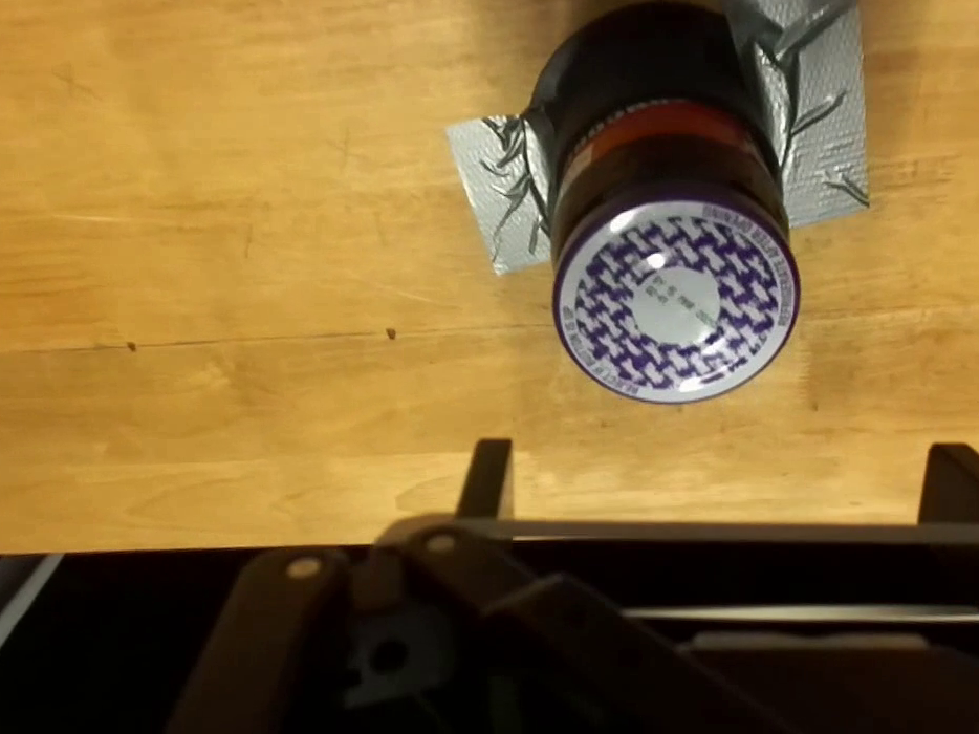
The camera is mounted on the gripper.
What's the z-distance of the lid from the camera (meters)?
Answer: 0.204 meters.
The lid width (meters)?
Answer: 0.064 meters.
